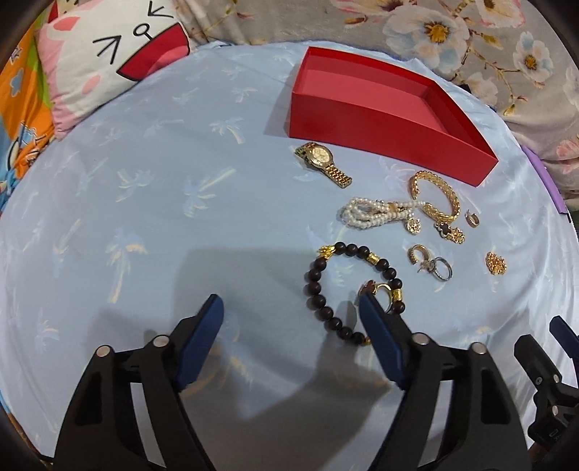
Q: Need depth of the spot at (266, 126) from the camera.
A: 210 mm.
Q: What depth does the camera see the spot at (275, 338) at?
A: 112 mm.
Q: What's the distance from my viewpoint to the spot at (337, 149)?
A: 199 mm.
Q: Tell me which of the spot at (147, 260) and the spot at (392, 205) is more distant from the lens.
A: The spot at (392, 205).
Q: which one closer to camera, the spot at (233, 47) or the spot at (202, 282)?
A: The spot at (202, 282).
